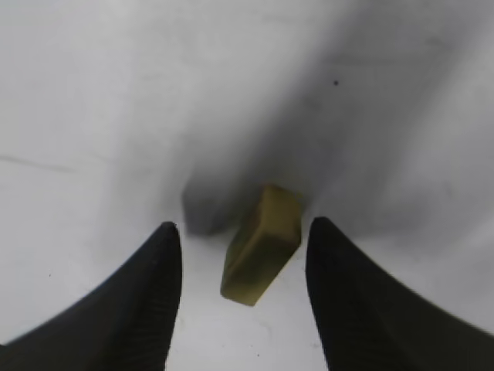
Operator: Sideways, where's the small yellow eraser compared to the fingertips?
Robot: It's 0.006 m to the right.
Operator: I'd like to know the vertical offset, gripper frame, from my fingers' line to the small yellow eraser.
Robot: Roughly 0.012 m up.
